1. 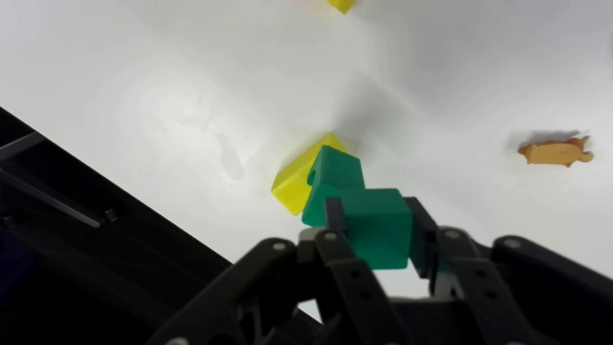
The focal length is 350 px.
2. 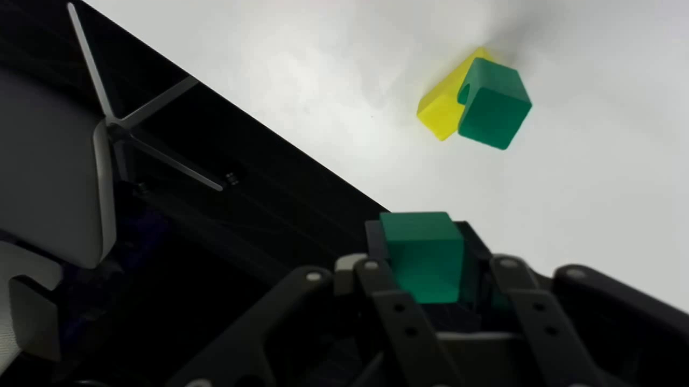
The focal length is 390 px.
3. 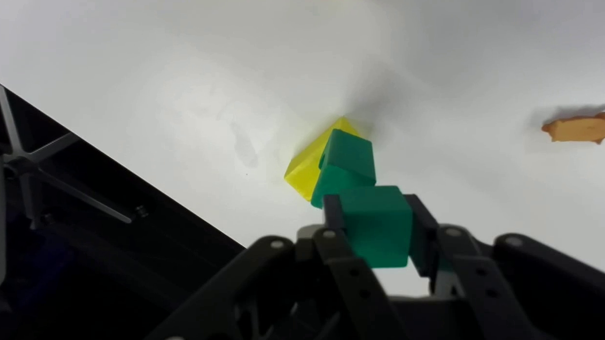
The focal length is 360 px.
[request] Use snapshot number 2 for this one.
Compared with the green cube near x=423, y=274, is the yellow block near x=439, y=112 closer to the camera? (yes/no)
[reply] No.
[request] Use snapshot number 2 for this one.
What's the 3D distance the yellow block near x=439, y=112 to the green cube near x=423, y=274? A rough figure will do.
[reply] 6 inches.
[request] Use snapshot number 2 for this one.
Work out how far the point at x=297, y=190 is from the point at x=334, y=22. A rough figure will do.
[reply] 41 inches.
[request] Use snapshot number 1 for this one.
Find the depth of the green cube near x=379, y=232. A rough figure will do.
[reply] 6 inches.
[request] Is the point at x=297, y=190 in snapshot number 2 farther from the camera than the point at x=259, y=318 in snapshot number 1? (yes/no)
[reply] Yes.
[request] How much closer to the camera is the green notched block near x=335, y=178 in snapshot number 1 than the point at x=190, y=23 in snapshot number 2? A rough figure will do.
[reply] 4 inches.
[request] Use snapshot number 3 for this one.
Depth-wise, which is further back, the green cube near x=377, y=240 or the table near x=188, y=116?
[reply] The table.
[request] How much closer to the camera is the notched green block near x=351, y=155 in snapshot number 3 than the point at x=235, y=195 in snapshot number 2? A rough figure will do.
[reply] 46 inches.
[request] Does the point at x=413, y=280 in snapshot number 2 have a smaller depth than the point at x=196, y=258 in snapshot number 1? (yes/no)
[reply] Yes.
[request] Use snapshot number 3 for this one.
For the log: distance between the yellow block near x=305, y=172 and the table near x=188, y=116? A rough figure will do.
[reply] 4 inches.
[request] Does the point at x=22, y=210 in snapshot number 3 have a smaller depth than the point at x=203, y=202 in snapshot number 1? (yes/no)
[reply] No.
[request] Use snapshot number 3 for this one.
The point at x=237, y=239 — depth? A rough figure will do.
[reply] 13 inches.
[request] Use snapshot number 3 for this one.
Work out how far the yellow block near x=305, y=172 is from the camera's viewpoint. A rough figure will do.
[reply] 10 inches.
